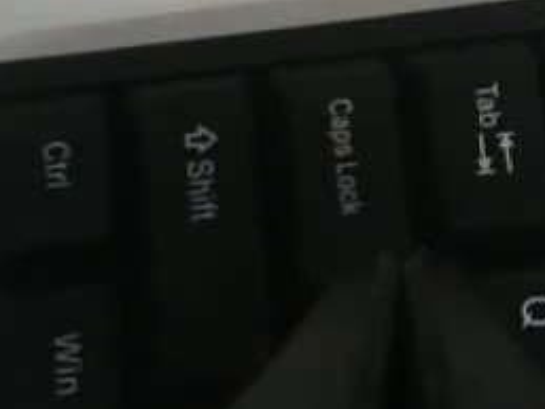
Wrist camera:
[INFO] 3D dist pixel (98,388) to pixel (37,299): 0.5 in
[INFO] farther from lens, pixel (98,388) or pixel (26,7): pixel (26,7)
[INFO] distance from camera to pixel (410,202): 5.2 in
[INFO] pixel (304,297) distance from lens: 5.2 in
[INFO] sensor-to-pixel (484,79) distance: 5.2 in
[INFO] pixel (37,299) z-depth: 5.4 in
